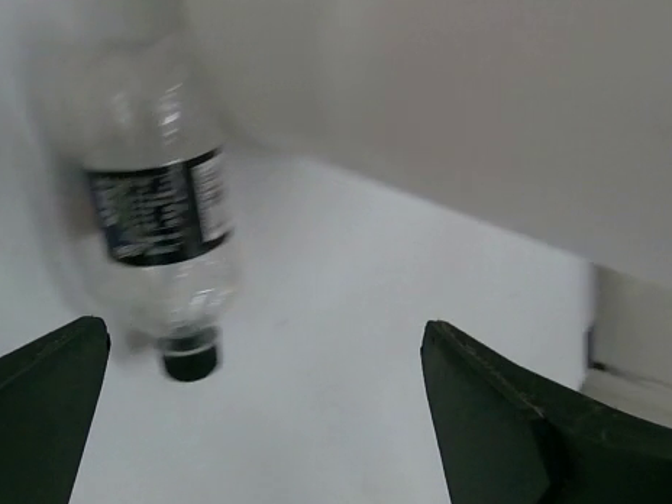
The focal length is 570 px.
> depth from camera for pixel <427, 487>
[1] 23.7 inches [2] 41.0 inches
1
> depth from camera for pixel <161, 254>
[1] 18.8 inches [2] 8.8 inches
2
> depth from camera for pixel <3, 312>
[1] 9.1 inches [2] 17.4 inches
1
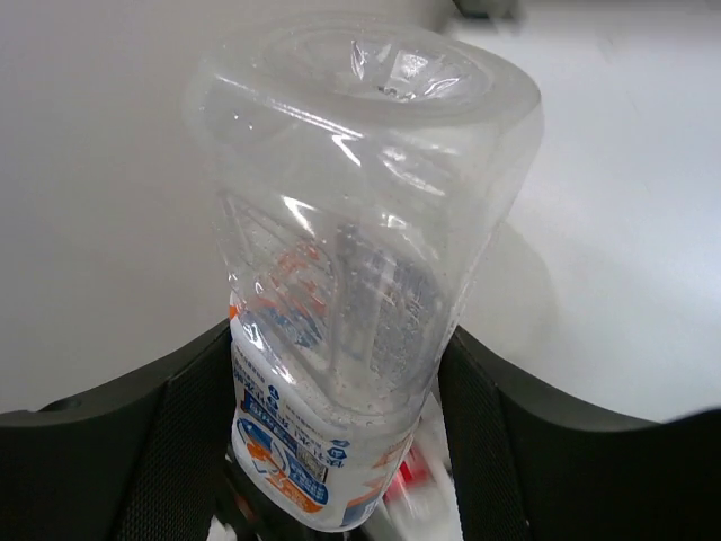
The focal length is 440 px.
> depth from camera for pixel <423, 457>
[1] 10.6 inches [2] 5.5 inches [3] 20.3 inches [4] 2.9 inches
3
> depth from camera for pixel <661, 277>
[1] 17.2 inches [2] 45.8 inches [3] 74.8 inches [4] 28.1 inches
1
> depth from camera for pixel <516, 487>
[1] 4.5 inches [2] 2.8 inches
2
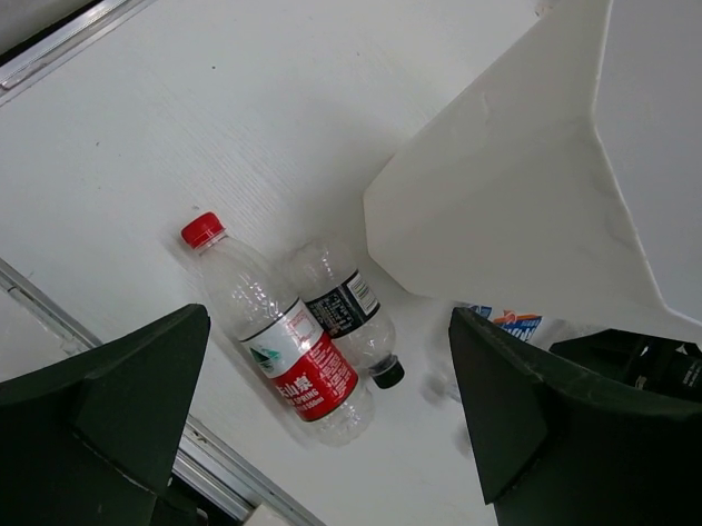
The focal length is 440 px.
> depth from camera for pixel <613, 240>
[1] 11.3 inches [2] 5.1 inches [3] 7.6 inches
3
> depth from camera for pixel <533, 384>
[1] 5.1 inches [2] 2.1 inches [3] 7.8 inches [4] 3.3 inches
4
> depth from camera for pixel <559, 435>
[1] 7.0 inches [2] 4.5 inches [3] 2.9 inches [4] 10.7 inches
3
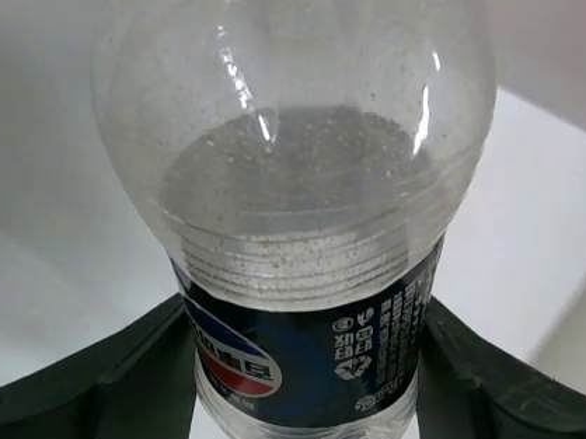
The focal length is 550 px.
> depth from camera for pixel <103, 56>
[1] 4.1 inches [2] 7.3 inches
2
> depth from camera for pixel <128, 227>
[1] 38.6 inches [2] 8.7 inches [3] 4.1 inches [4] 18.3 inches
2
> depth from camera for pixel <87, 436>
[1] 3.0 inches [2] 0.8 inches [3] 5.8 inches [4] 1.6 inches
1
